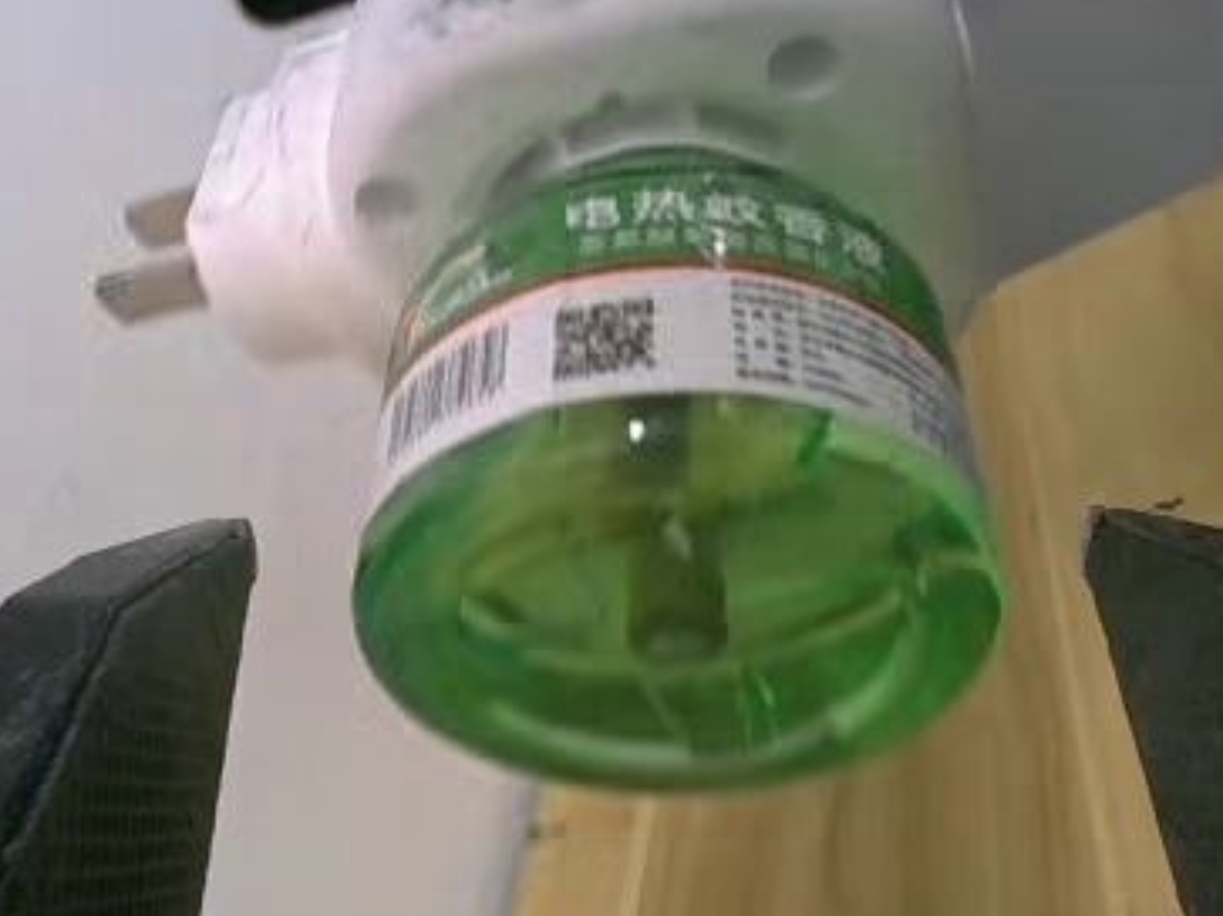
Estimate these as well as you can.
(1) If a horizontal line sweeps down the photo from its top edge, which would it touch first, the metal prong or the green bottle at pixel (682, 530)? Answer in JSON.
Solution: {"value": "the metal prong"}
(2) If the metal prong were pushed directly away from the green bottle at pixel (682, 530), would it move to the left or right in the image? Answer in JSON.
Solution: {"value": "left"}
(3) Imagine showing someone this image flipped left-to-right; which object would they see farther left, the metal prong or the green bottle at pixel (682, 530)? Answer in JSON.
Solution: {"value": "the green bottle"}
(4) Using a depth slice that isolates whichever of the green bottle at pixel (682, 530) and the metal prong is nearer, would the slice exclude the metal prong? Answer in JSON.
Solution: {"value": "yes"}
